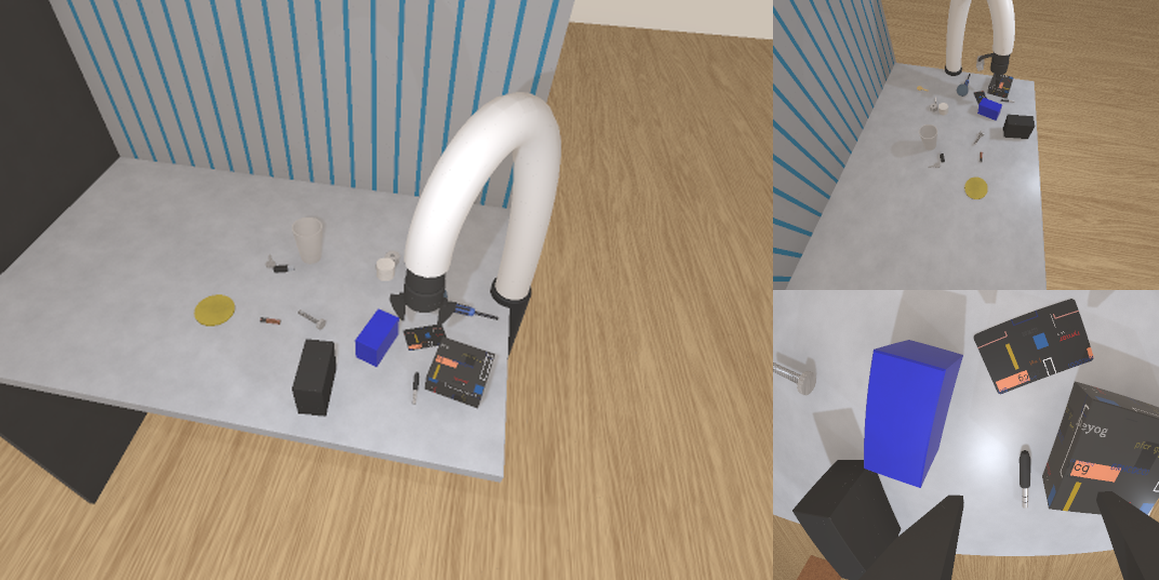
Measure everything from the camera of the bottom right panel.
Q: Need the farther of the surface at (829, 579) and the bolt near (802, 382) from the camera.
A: surface at (829, 579)
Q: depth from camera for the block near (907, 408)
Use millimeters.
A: 150
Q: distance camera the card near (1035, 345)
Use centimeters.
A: 17.6
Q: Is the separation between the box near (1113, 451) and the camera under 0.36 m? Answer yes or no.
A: Yes
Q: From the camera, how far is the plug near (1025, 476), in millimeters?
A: 220
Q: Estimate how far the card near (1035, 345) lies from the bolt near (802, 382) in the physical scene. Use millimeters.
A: 216
